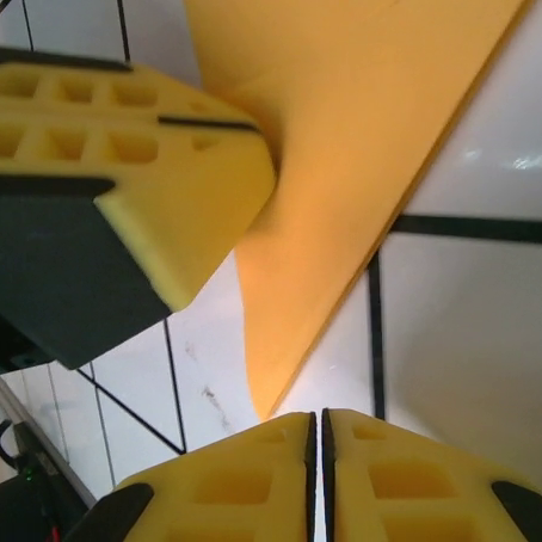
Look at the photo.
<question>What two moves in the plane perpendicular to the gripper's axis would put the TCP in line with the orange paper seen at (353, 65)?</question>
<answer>Right 6 mm; up 66 mm.</answer>
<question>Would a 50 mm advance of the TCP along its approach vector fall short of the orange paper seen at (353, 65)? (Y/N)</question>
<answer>N.</answer>
